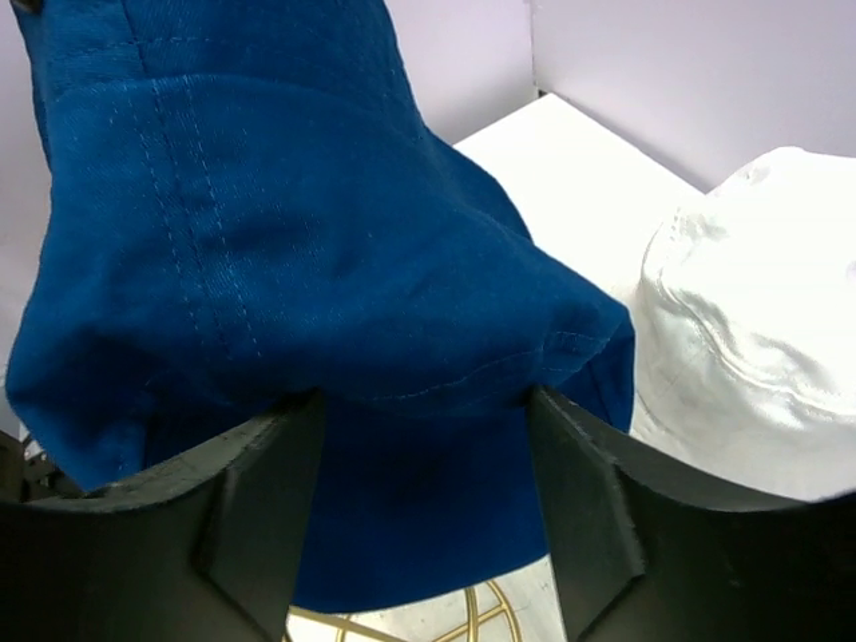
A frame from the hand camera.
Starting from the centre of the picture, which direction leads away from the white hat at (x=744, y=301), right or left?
Left
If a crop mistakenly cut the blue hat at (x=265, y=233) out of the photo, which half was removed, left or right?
Left
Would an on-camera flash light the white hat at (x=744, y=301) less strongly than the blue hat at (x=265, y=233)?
Yes
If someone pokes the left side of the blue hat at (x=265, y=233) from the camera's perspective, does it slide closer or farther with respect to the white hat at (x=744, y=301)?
Closer
